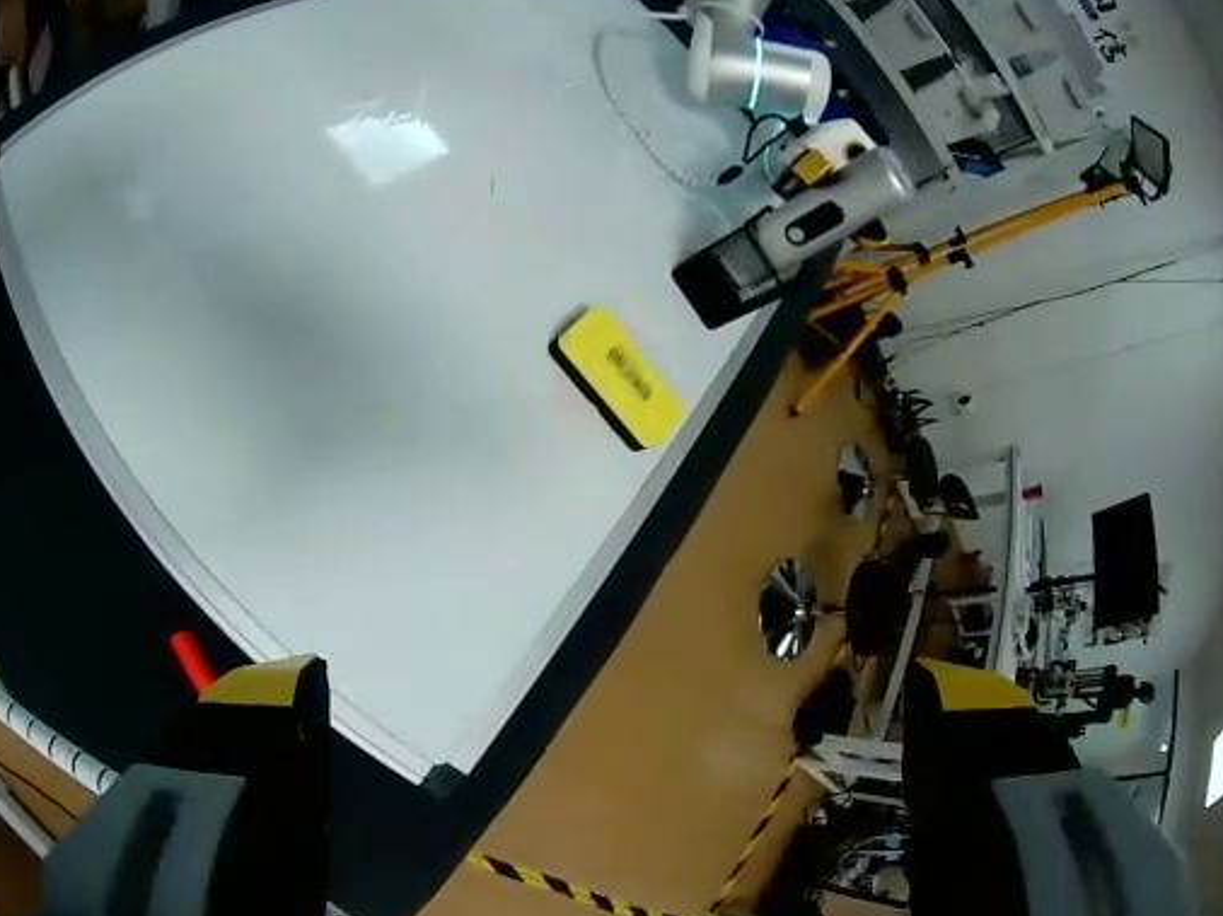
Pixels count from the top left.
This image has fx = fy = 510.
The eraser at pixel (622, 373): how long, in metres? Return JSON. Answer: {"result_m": 0.116}
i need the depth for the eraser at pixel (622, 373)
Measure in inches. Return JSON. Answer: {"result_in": 14.6}
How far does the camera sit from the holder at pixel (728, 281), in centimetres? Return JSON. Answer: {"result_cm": 44.6}
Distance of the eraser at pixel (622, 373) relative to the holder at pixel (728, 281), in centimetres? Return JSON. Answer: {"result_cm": 15.9}
